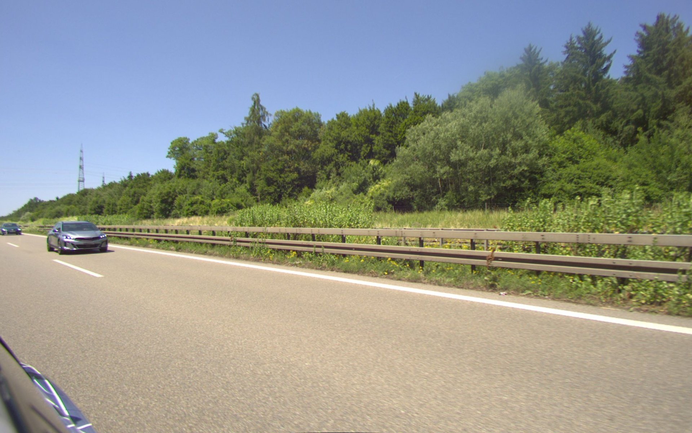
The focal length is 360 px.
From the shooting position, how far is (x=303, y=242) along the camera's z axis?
1247 cm

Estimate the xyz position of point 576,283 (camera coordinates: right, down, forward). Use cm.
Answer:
(421, 118, 643)

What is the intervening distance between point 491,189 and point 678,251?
1208 inches

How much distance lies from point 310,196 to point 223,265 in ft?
197

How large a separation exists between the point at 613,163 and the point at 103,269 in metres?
40.0

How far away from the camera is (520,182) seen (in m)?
34.3

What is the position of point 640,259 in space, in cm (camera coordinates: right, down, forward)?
(595, 86, 714)

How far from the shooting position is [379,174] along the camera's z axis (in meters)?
50.0

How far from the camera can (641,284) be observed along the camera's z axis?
583 cm

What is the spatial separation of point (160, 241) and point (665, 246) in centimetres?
1944

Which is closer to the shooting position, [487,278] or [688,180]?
[487,278]

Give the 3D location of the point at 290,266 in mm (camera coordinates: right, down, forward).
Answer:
(-1553, 1514, 11063)

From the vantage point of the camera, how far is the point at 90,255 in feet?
54.3

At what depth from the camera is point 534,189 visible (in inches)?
1344

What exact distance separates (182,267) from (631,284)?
448 inches

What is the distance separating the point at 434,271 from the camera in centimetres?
844

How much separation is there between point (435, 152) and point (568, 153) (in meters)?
12.1

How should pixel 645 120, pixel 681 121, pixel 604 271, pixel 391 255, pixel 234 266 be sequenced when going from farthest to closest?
pixel 645 120
pixel 681 121
pixel 234 266
pixel 391 255
pixel 604 271

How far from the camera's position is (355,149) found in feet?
256

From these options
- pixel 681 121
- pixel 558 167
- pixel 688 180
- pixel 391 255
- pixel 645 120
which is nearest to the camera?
pixel 391 255

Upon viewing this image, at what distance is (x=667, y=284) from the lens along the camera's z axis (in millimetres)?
5544

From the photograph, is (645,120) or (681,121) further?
(645,120)

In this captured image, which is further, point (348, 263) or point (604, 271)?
point (348, 263)
